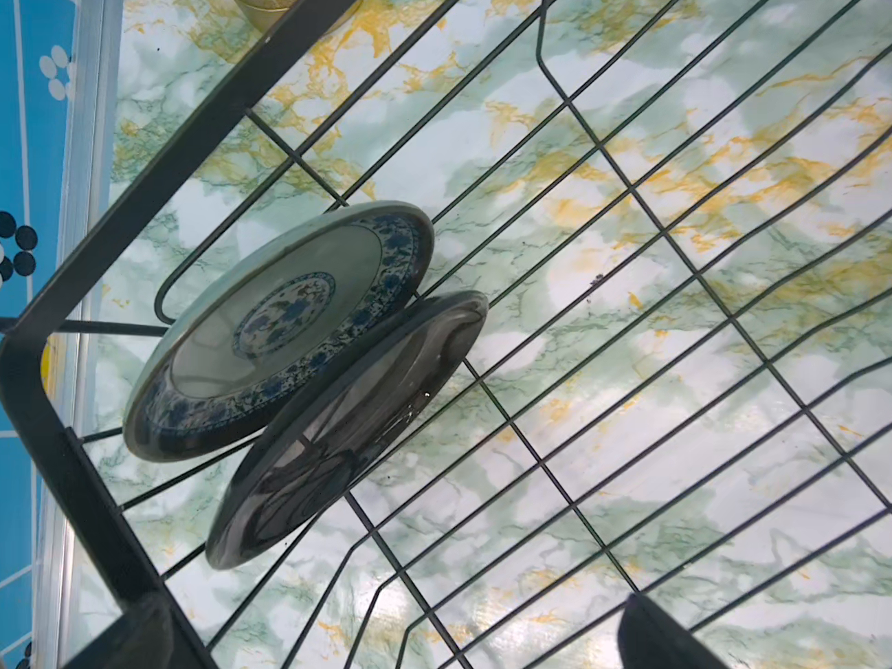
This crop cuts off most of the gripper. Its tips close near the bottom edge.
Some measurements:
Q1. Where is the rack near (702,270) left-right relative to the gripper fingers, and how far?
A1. About 0.168 m to the right.

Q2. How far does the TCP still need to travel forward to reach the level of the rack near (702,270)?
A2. Approx. 0.175 m.

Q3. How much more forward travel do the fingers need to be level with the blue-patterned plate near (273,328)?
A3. About 0.129 m.

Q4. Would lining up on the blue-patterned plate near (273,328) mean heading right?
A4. nope

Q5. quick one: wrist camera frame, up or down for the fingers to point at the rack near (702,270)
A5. It's up.

